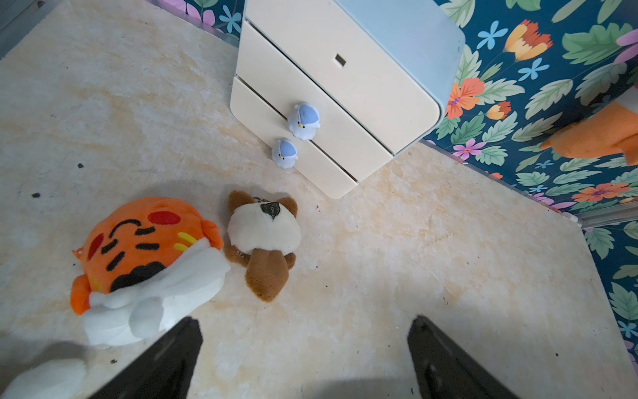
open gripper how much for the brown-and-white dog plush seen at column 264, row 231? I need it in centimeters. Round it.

6 centimeters

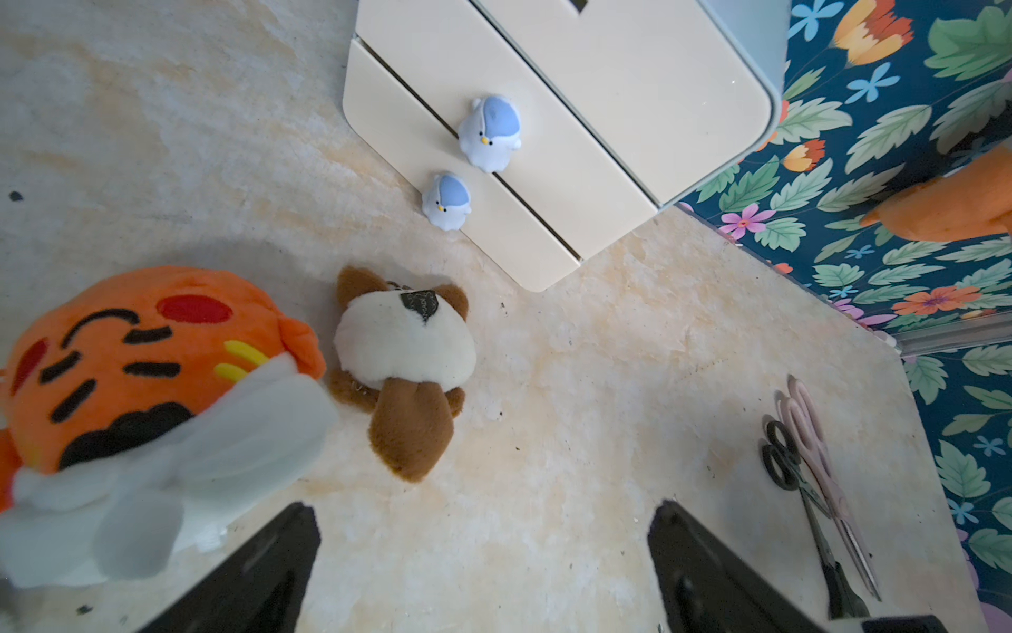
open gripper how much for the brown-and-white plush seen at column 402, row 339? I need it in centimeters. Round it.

7 centimeters

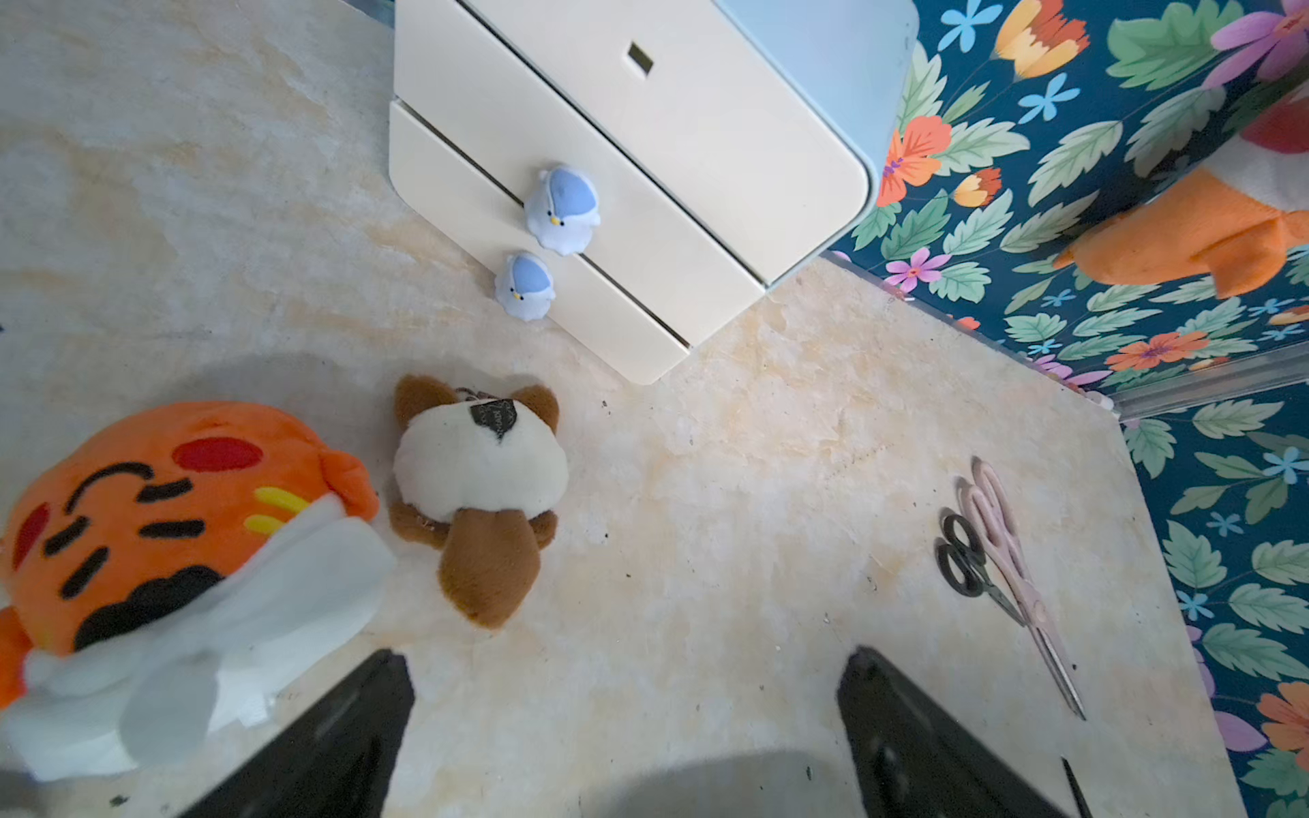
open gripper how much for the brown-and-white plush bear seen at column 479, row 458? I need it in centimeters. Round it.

6 centimeters

